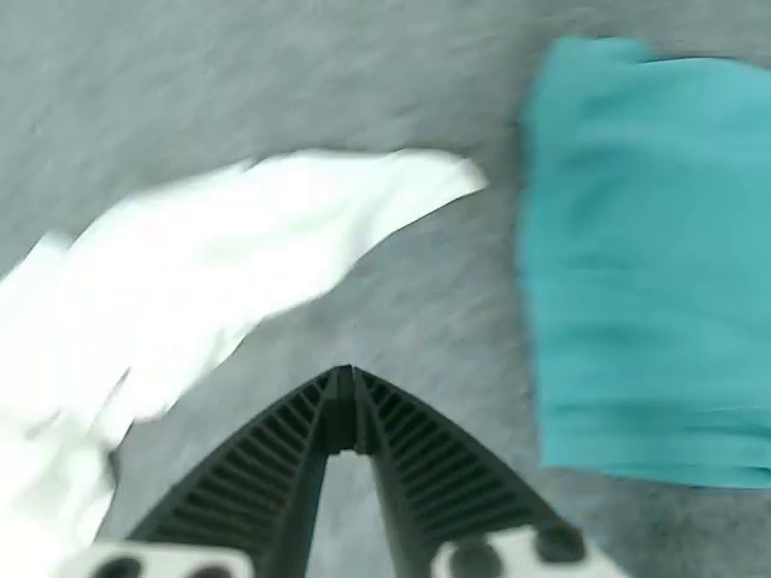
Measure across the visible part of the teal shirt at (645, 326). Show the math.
Real size ~ 21.1 cm
Edge pixels: (645, 47), (645, 478)
Size in pixels = 478 - 47 = 431 px
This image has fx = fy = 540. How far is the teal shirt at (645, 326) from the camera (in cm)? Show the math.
Distance = focal length * real size / size in pixels = 540 * 21.1 / 431 = 26.4 cm
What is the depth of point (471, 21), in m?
0.278
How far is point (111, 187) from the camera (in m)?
0.305
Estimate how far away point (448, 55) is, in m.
0.280
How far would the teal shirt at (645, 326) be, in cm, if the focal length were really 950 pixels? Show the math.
Distance = focal length * real size / size in pixels = 950 * 21.1 / 431 = 46.5 cm
